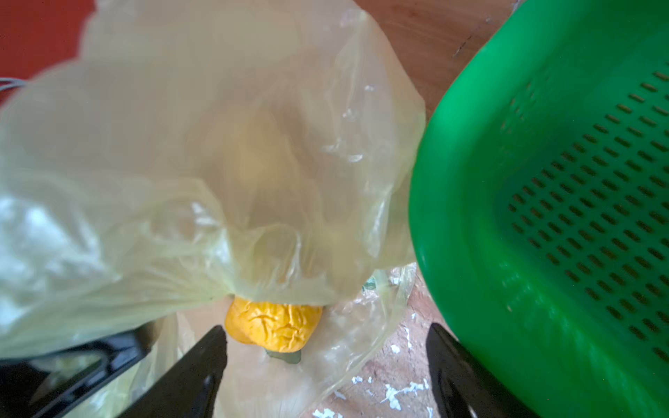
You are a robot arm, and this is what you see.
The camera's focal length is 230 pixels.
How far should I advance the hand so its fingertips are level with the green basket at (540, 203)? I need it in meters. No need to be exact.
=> 0.07 metres
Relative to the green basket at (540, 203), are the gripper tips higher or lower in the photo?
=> lower
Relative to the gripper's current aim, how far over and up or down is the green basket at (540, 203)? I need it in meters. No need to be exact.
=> 0.13 metres to the right; 0.02 metres up
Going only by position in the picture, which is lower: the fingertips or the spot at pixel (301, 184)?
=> the fingertips
